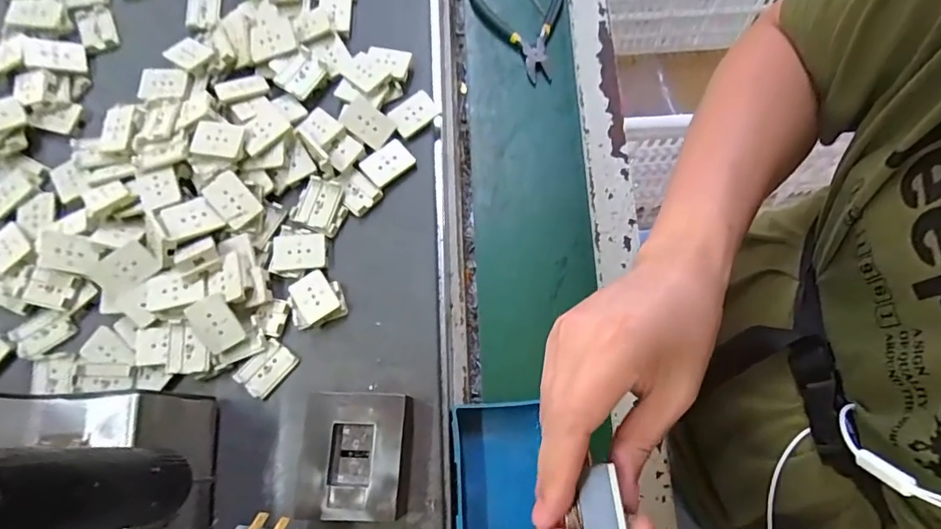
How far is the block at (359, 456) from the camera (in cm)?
33.3
